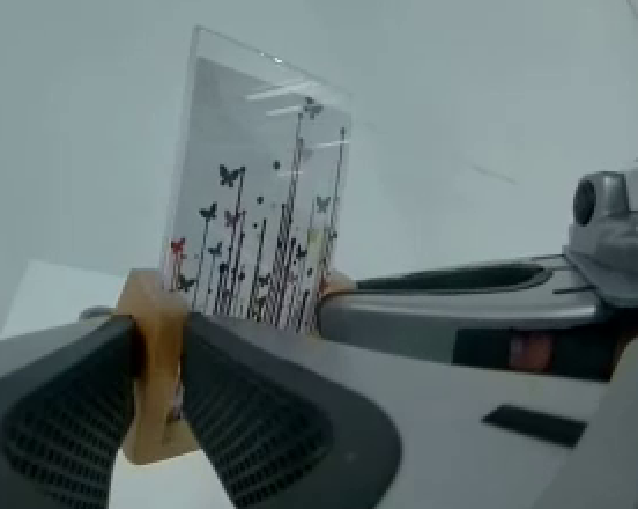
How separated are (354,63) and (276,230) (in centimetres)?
70.5

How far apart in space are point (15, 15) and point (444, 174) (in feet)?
3.56

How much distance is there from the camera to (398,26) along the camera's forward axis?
73.6 centimetres

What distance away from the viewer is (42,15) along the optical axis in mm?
349

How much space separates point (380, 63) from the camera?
749mm

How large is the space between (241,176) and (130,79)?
537 mm

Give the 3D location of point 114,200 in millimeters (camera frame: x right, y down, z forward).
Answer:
(-371, -87, 573)

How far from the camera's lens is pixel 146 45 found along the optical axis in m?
0.47

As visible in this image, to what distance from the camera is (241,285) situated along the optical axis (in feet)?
0.42

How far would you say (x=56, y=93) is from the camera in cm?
42.6

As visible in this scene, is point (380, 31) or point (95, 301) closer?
point (95, 301)

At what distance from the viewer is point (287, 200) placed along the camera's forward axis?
0.13m

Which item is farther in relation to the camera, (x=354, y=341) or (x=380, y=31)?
(x=380, y=31)

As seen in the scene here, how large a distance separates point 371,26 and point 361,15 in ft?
0.11

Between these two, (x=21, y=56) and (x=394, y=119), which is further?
(x=394, y=119)

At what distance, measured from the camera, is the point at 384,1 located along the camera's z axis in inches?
27.16

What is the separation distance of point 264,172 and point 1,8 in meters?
0.61

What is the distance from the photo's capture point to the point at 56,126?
45.2cm

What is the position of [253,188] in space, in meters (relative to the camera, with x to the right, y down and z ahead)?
(-0.022, -0.022, 0.122)

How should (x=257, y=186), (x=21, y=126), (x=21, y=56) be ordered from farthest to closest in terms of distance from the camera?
(x=21, y=126), (x=21, y=56), (x=257, y=186)

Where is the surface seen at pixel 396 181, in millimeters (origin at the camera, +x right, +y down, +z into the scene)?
(197, -172, 921)

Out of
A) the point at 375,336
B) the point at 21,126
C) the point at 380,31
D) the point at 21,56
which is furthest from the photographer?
the point at 380,31

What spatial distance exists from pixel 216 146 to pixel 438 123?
93.2cm
